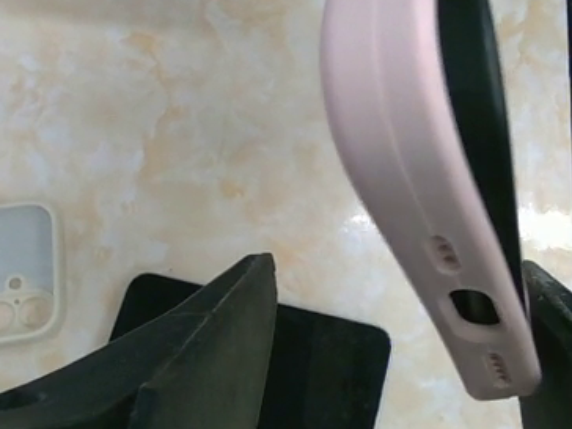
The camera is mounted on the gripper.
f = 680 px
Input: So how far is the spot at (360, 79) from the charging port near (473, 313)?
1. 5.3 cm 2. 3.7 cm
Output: 2
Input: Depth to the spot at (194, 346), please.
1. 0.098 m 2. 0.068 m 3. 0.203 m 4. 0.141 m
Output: 1
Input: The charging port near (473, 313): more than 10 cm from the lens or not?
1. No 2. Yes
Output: 1
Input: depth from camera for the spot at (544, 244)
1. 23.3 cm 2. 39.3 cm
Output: 2
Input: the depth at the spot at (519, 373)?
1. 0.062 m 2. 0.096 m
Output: 2
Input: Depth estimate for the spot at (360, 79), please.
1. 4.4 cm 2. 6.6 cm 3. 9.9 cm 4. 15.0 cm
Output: 2
